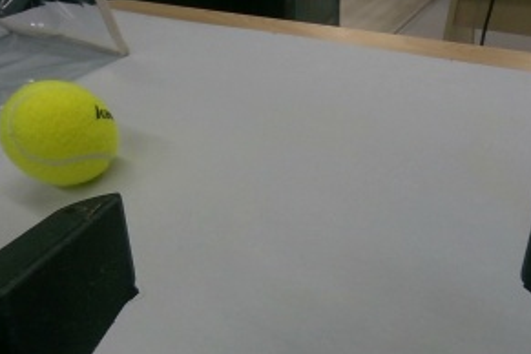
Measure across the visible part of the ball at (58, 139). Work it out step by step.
Physical size ≈ 6.4 cm
Opposite edges: (58, 81), (58, 185)
Size in pixels = 185 − 81 = 104 px
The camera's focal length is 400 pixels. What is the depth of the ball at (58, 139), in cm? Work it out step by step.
Depth = focal length × physical size / size in pixels = 400 × 6.4 / 104 = 24.6 cm
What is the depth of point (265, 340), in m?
0.179
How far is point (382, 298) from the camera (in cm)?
19.1
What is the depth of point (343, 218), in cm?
23.3
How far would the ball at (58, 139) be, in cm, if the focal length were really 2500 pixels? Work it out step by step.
Depth = focal length × physical size / size in pixels = 2500 × 6.4 / 104 = 153.8 cm
